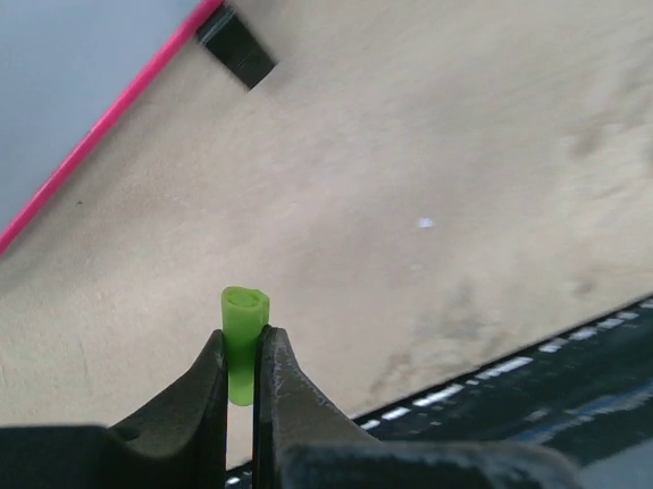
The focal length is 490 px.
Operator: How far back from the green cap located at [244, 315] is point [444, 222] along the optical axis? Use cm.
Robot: Something like 9.2 centimeters.
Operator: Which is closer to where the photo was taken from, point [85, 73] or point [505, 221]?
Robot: Should be point [85, 73].
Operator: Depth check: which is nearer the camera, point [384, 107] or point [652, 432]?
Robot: Should be point [384, 107].
